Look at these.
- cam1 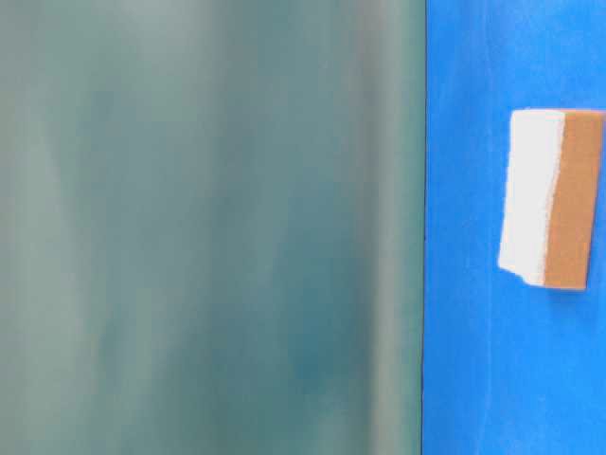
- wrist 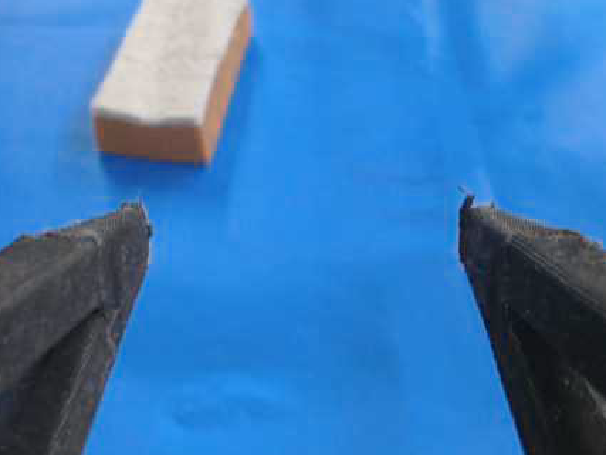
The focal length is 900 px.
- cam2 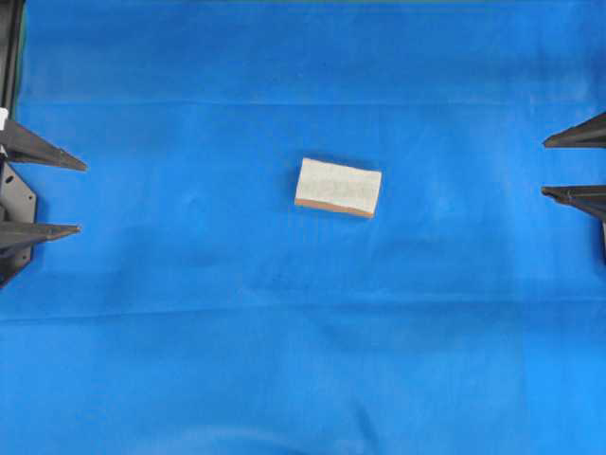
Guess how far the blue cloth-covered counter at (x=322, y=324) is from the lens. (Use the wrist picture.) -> about 0.375 m
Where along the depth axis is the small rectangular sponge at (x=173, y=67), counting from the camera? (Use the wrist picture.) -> about 0.445 m
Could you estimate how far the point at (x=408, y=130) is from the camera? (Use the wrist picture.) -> about 0.452 m
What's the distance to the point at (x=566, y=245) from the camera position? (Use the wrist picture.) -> about 0.131 m
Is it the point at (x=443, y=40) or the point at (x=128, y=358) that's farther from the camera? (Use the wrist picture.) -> the point at (x=443, y=40)
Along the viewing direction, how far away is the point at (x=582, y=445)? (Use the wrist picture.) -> about 0.127 m
